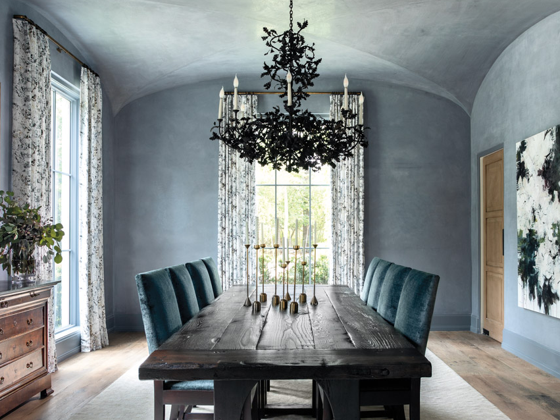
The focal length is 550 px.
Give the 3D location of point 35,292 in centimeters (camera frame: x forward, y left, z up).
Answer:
(382, 167, -57)

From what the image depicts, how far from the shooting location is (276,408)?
3550 millimetres

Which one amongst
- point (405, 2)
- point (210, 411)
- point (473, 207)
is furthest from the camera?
point (473, 207)

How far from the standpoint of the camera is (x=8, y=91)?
4.28 m

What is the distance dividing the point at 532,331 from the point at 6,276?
4419 millimetres

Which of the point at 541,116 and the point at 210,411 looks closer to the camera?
the point at 210,411

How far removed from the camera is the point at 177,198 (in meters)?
6.71

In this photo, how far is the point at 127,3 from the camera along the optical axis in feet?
15.2

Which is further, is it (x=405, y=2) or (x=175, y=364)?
(x=405, y=2)

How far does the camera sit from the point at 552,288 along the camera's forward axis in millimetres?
4328

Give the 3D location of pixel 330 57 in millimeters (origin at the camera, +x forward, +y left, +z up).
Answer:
(5960, -557, 1646)

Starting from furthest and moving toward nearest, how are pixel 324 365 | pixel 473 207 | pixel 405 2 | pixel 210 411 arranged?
pixel 473 207 → pixel 405 2 → pixel 210 411 → pixel 324 365

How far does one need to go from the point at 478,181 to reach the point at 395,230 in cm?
113

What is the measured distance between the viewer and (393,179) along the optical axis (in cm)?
663

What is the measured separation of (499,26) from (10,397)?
4845mm

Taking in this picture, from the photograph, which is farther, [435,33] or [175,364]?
[435,33]

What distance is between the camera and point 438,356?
5075 millimetres

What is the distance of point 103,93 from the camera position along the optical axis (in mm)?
6454

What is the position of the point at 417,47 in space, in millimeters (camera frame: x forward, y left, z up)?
(5481, -1387, 1625)

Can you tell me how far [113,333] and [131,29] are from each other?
136 inches

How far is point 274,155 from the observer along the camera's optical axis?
11.8ft

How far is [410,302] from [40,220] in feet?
8.95

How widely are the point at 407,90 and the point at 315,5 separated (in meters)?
2.52
